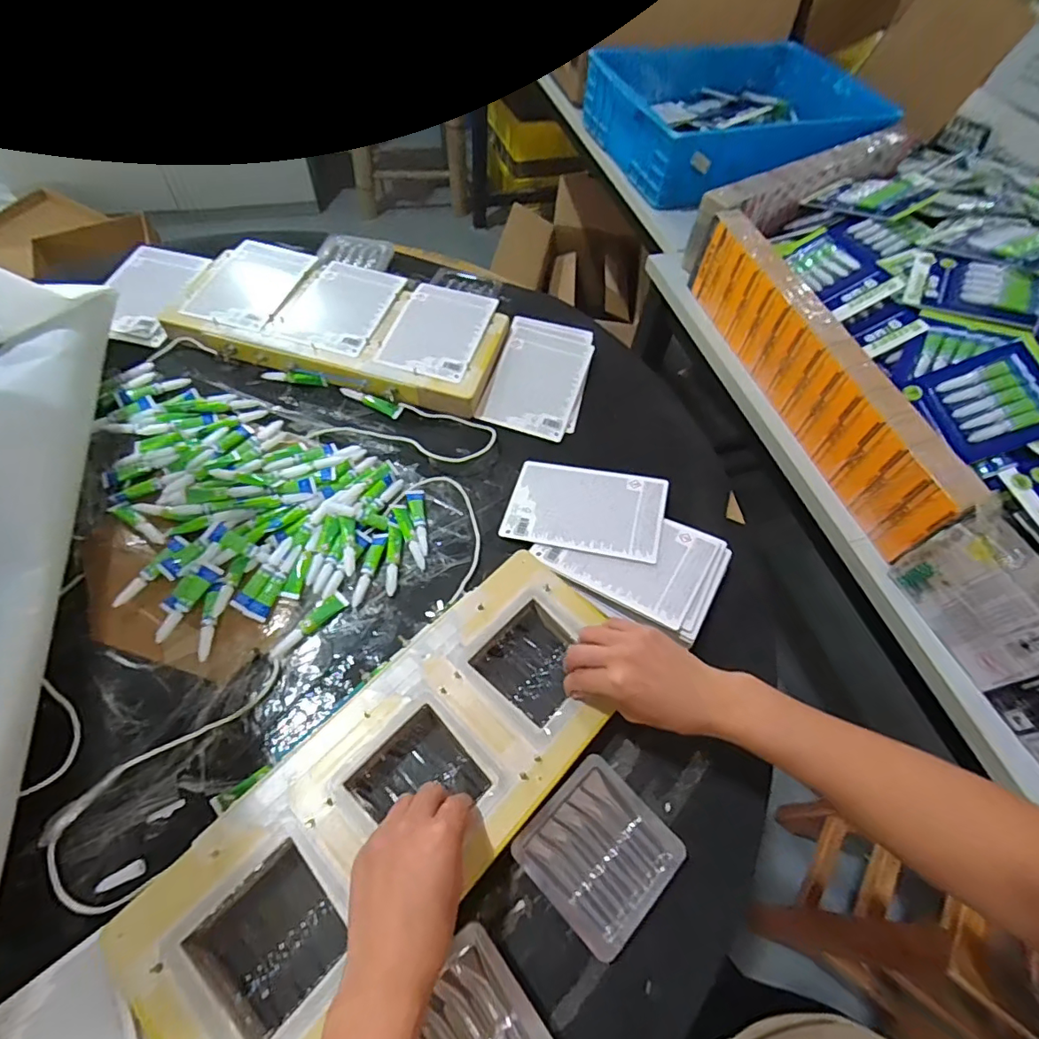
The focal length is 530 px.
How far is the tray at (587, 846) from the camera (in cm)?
42.8
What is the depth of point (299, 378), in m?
0.669
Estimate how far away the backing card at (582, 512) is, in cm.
58.9
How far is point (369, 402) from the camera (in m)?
0.657
